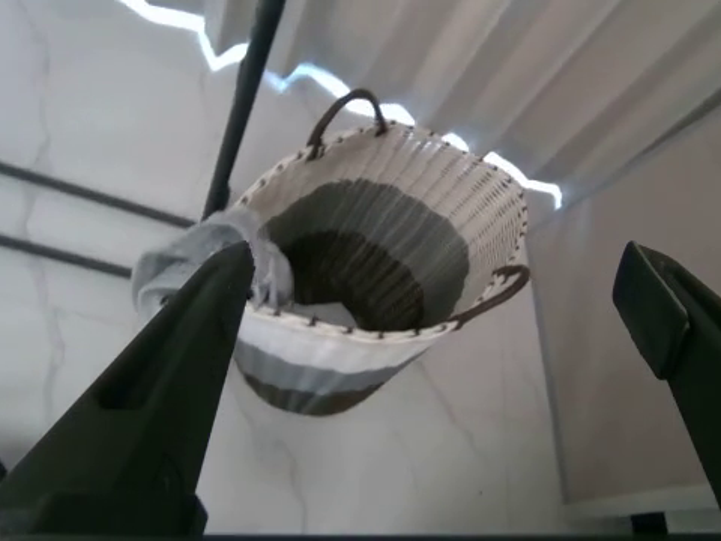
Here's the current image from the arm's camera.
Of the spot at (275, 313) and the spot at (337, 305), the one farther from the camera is the spot at (337, 305).
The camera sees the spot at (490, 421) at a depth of 109.6 cm.
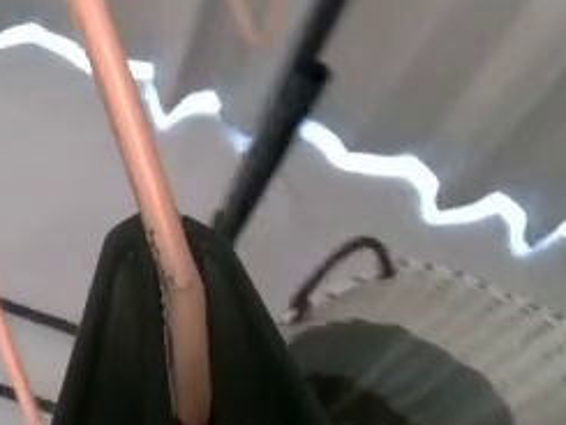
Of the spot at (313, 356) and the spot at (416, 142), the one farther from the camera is the spot at (416, 142).
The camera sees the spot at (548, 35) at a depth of 134.2 cm.
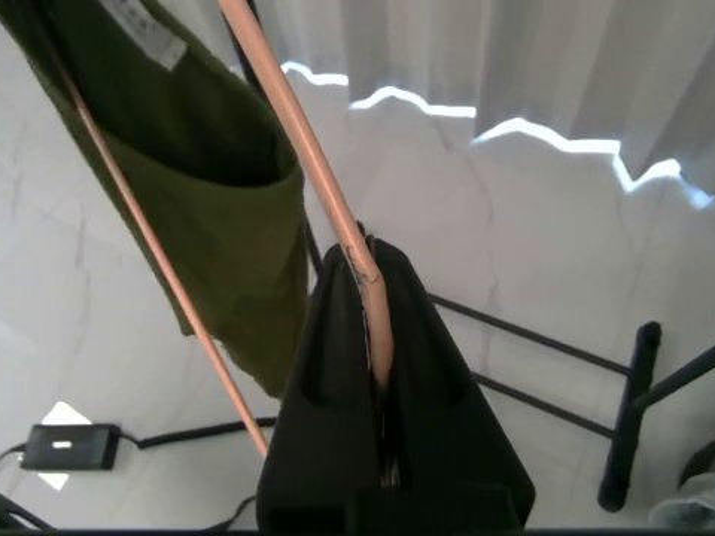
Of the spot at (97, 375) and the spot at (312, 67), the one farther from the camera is the spot at (312, 67).
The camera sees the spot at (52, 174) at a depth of 153.9 cm.
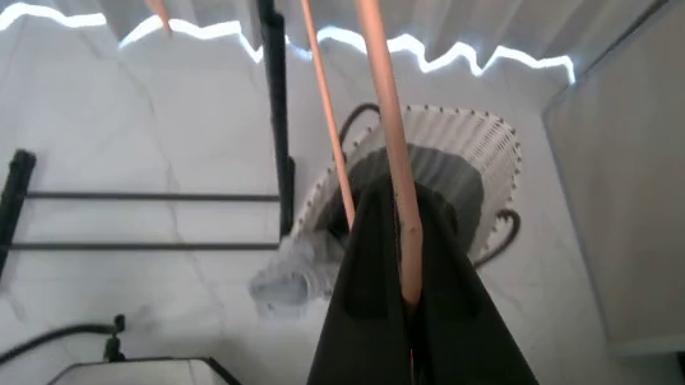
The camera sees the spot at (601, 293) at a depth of 113.9 cm.
